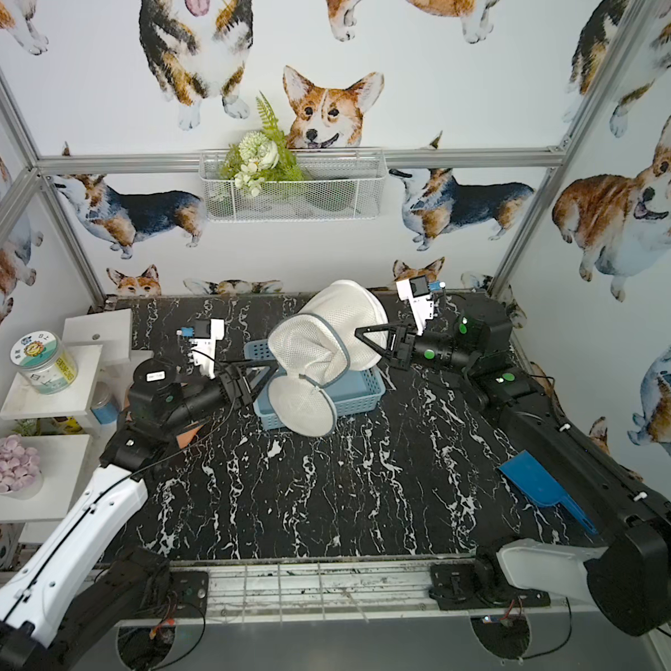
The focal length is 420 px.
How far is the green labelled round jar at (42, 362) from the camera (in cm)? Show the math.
Opposite edges: (22, 383), (63, 342)
True span ≈ 9.9 cm
Span in pixels = √((63 - 22)² + (383 - 342)²) = 58 px
Distance = focal length · true span / span in pixels = 420 · 9.9 / 58 = 71.7 cm
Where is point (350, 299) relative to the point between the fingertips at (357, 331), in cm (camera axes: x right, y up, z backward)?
-1.4, 5.4, 1.8
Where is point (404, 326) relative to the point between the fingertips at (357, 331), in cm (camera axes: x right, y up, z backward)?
6.5, 0.8, 5.5
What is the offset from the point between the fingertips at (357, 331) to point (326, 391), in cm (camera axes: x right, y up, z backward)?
-4.5, -11.1, -6.1
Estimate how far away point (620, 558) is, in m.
0.417
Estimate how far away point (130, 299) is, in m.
1.253
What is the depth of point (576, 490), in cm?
47.9
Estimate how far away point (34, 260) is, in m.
0.927
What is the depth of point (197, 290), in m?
1.270
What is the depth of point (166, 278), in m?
1.229
